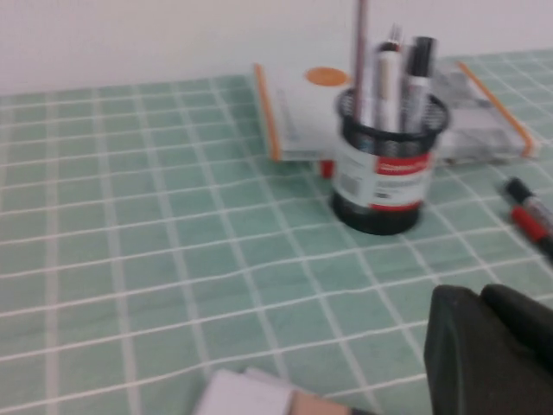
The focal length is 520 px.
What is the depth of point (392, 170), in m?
0.441
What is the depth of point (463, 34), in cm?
76.9
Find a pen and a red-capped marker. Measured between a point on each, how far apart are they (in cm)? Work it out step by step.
Pen: pixel (419, 69), depth ≈ 44.0 cm
Red-capped marker: pixel (534, 231), depth ≈ 47.6 cm
Offset in the image plane ≈ 17.7 cm
Depth offset = 47.6 − 44.0 = 3.6 cm
Distance = √(offset in the image plane² + depth offset²) = √(17.7² + 3.6²) = 18.1 cm
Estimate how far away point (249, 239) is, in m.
0.471
